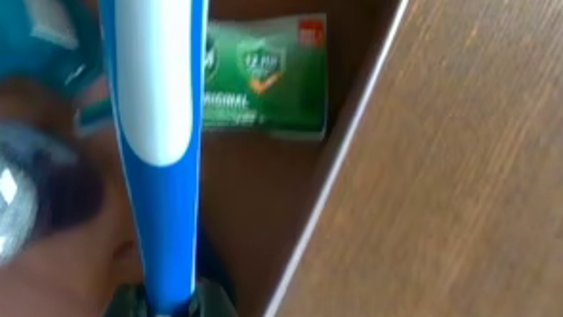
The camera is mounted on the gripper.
How far do you reckon pixel <378, 8> is from pixel <354, 272>?
[A] 125 millimeters
[B] 83 millimeters
Answer: A
Estimate, in the real 3D scene, the distance from pixel <216, 272> to pixel <443, 222>.
[A] 216 millimeters
[B] 56 millimeters
[C] 110 millimeters
Answer: C
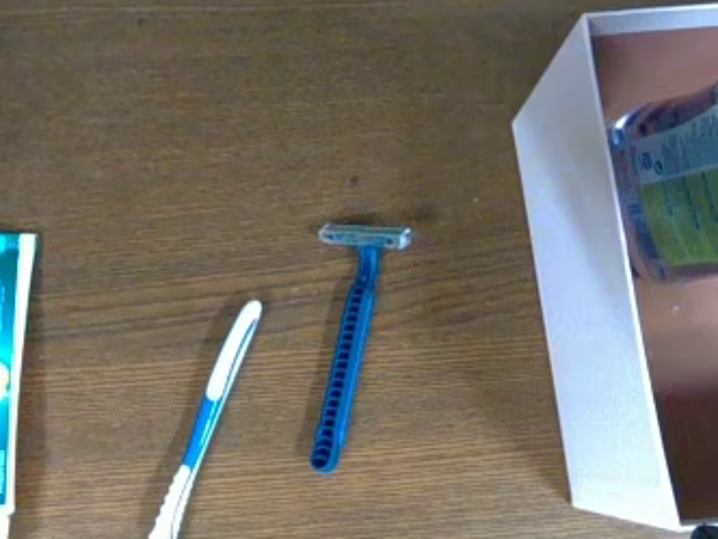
How far do you reckon pixel <461, 507> is from pixel <72, 336>?
[A] 195 millimeters
[B] 98 millimeters
Answer: A
Estimate, in the real 3D scene, the distance from pixel <360, 468> to pixel <554, 189>.
[A] 106 millimeters
[B] 151 millimeters
Answer: B
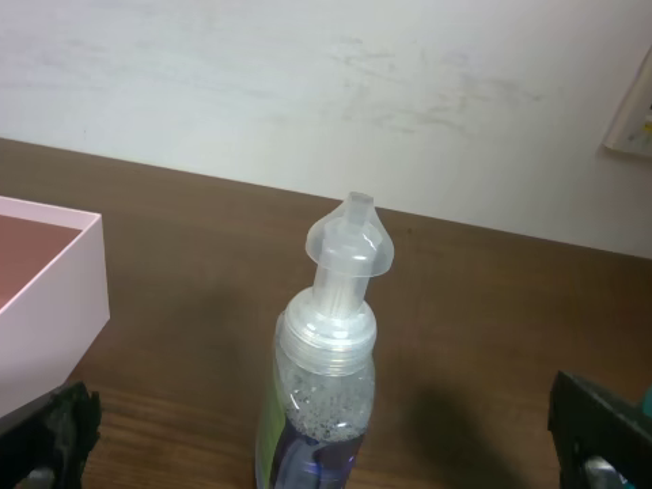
How far do you reckon pixel <489, 342> is from pixel <147, 105>?
[A] 348 millimeters
[B] 726 millimeters
[C] 503 millimeters
[D] 1048 millimeters
Answer: C
Estimate, in the real 3D scene, the distance from pixel <170, 455> to pixel <41, 433>.
[A] 341 millimeters
[B] 564 millimeters
[C] 932 millimeters
[D] 206 millimeters
Answer: D
